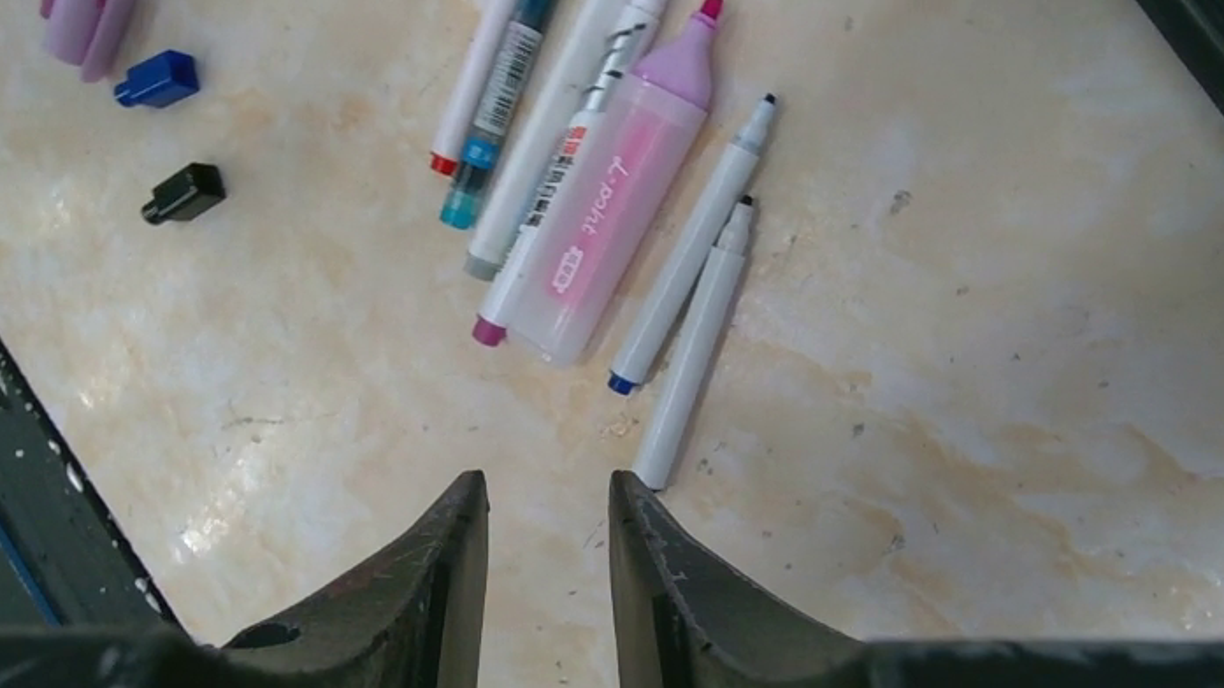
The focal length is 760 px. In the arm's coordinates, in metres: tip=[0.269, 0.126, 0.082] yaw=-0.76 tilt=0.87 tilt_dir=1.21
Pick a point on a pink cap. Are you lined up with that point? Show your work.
Pink cap: at (489, 334)
Spot straight below the gripper: (650, 441)
Error right in the image ≈ -0.051 m
Error up in the image ≈ 0.029 m
Image right, in the arm's axes = (cos(yaw), sin(yaw)) = (cos(-0.76), sin(-0.76)) = (0.725, -0.689)
Image up, in the arm's axes = (-sin(yaw), cos(yaw)) = (0.689, 0.725)
Move = error right × image right + error up × image up = -0.051 × (0.725, -0.689) + 0.029 × (0.689, 0.725) = (-0.017, 0.056) m
Target = tip + move = (0.269, 0.126) + (-0.017, 0.056) = (0.252, 0.182) m
Distance to move = √((-0.017)² + 0.056²) = 0.059 m
Lined up (within 0.02 m)? 0.059 ≥ 0.02, so no
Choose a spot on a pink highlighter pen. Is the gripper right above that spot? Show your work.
Pink highlighter pen: at (638, 146)
Spot straight below the gripper: (650, 441)
Error right in the image ≈ -0.002 m
Error up in the image ≈ 0.077 m
Image right, in the arm's axes = (cos(yaw), sin(yaw)) = (cos(-0.76), sin(-0.76)) = (0.725, -0.689)
Image up, in the arm's axes = (-sin(yaw), cos(yaw)) = (0.689, 0.725)
Move = error right × image right + error up × image up = -0.002 × (0.725, -0.689) + 0.077 × (0.689, 0.725) = (0.052, 0.057) m
Target = tip + move = (0.269, 0.126) + (0.052, 0.057) = (0.321, 0.183) m
Distance to move = √(0.052² + 0.057²) = 0.077 m
Lined up (within 0.02 m)? 0.077 ≥ 0.02, so no
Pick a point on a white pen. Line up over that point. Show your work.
White pen: at (741, 151)
Spot straight below the gripper: (650, 441)
Error right in the image ≈ 0.023 m
Error up in the image ≈ 0.074 m
Image right, in the arm's axes = (cos(yaw), sin(yaw)) = (cos(-0.76), sin(-0.76)) = (0.725, -0.689)
Image up, in the arm's axes = (-sin(yaw), cos(yaw)) = (0.689, 0.725)
Move = error right × image right + error up × image up = 0.023 × (0.725, -0.689) + 0.074 × (0.689, 0.725) = (0.068, 0.038) m
Target = tip + move = (0.269, 0.126) + (0.068, 0.038) = (0.337, 0.164) m
Distance to move = √(0.068² + 0.038²) = 0.078 m
Lined up already (within 0.02 m)? 0.078 ≥ 0.02, so no
